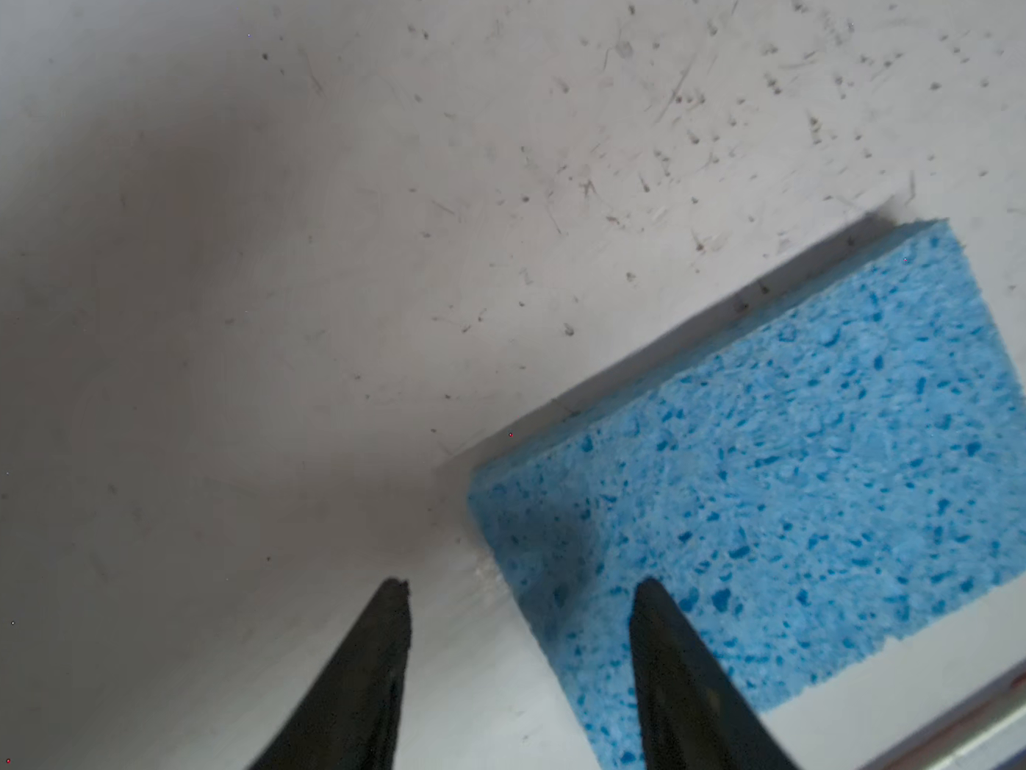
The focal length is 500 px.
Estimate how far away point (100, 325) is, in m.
0.125
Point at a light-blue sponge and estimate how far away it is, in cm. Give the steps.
Position in the image: (820, 473)
Edge pixels: (533, 629), (1013, 373)
Size in pixels = √((1013 − 533)² + (629 − 373)²) = 544 px
Actual size ≈ 11.9 cm
Depth = focal length × actual size / size in pixels = 500 × 11.9 / 544 = 10.9 cm
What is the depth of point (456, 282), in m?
0.123
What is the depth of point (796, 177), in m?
0.120
